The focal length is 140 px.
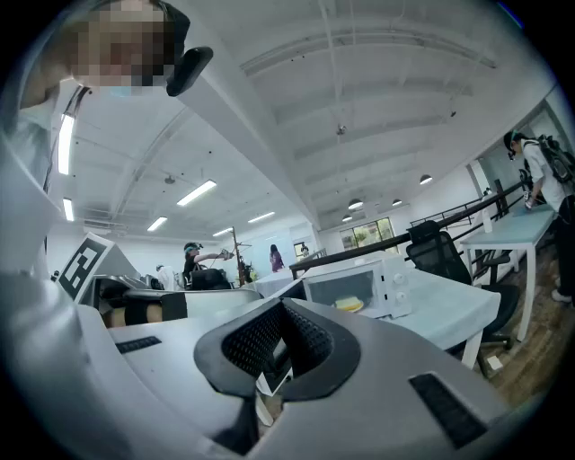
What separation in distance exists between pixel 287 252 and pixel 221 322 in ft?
17.710

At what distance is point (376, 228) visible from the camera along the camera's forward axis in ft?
18.187

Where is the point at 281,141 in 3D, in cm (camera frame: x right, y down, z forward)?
(-6.1, -180.1, 244.2)

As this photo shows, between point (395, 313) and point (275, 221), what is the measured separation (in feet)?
18.646

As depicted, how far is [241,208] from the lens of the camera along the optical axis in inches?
206.11

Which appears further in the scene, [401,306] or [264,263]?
[264,263]

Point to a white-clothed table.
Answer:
(455, 314)

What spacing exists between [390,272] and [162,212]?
5.590 metres

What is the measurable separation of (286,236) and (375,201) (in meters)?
4.419

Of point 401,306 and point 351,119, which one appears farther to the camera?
point 351,119

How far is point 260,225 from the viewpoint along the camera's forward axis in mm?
6056

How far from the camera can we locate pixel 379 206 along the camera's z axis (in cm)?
544.5

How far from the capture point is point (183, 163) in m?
2.455

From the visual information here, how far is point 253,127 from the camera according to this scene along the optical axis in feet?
3.606

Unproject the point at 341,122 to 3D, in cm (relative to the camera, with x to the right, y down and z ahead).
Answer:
(125.8, -239.0, 239.5)

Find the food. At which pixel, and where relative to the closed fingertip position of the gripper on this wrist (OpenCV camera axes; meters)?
(349, 305), offset (0.282, 0.268, 0.400)

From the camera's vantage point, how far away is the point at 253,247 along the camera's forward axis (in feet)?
18.744

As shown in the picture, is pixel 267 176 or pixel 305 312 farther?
pixel 267 176

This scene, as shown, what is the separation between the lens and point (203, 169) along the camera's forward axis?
2.879 m
